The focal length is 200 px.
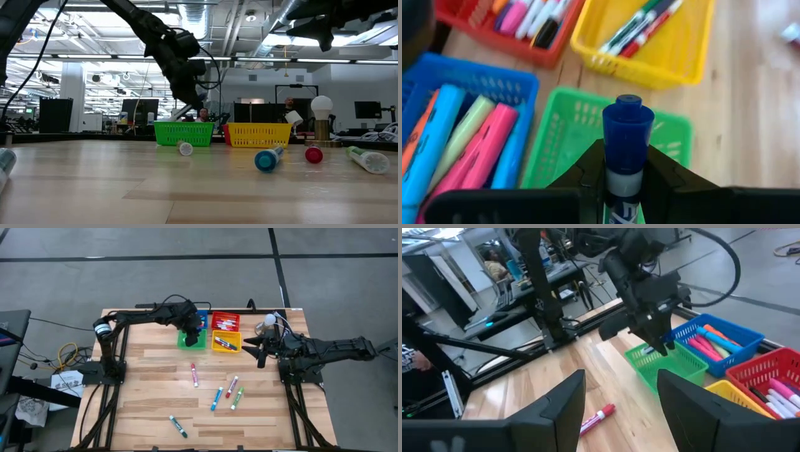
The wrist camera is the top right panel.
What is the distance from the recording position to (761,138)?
0.732 feet

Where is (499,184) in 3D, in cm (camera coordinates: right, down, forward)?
(-8.2, 5.6, 16.1)

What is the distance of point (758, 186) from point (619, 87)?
18.0 cm

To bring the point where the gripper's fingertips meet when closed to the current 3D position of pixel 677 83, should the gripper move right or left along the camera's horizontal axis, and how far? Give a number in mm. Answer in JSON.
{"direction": "right", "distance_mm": 56}

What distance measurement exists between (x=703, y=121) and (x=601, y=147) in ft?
0.563

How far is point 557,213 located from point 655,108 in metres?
0.196

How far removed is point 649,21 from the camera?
22.8cm

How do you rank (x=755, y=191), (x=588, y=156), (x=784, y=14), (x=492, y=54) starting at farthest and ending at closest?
(x=784, y=14)
(x=492, y=54)
(x=588, y=156)
(x=755, y=191)

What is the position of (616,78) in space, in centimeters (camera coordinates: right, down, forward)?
(1.6, -3.9, 22.2)

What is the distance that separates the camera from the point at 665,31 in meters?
0.242

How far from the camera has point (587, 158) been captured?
79 mm

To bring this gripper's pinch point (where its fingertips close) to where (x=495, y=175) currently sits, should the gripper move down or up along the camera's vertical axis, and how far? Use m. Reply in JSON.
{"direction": "down", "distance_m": 0.033}

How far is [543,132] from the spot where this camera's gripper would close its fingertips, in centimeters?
6.2

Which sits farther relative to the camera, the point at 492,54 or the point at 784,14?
the point at 784,14

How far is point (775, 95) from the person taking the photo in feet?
0.780

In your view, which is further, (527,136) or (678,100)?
(678,100)

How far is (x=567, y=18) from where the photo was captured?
0.590ft

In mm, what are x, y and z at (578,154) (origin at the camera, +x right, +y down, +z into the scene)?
(-23, 40, 197)

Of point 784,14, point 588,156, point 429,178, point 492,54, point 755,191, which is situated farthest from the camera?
point 784,14

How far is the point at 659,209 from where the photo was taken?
0.067 metres

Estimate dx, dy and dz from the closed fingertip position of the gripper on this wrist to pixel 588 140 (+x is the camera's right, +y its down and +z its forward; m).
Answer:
(-0.024, 0.007, 0.092)

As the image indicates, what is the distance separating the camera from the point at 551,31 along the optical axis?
0.661 feet

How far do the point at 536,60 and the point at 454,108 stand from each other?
84 millimetres

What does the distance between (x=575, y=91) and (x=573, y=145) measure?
0.214 ft

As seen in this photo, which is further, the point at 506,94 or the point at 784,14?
the point at 784,14

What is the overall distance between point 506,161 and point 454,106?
65 mm

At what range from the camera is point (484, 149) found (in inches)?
6.42
